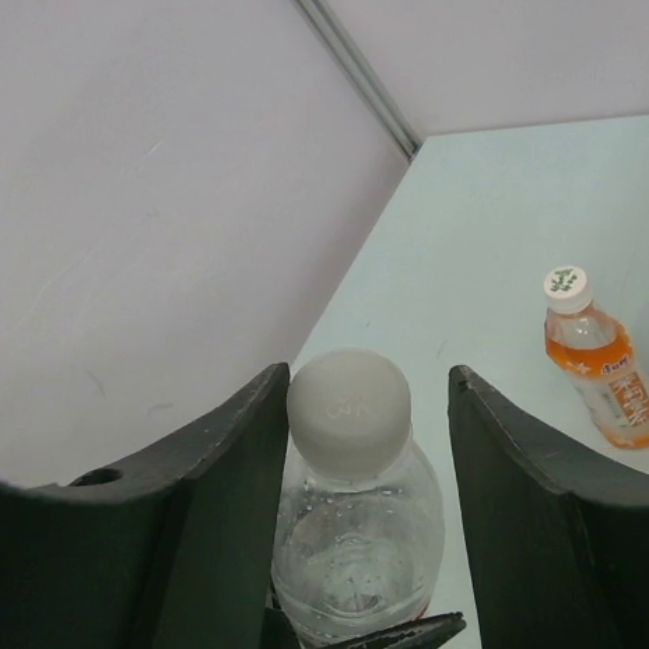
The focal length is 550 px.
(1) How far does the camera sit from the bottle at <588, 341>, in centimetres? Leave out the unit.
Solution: 37.6
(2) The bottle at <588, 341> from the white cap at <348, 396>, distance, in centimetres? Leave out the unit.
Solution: 28.2
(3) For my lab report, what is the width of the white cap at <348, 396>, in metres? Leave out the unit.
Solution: 0.031
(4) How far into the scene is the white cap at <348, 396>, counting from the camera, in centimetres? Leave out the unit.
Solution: 14.0
